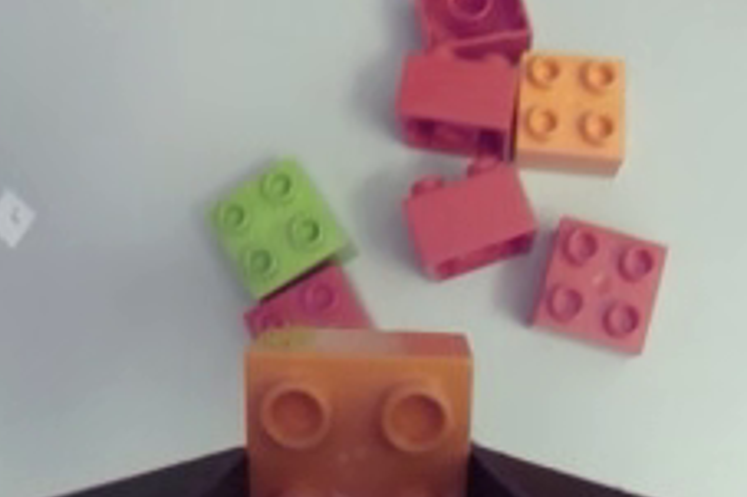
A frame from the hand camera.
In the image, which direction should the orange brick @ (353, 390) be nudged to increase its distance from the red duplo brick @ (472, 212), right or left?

left

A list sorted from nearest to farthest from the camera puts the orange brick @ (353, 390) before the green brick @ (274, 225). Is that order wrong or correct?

correct

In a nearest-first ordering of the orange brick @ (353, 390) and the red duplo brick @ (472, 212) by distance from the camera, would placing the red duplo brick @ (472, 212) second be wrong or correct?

correct

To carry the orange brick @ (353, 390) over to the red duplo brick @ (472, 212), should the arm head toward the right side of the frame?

yes

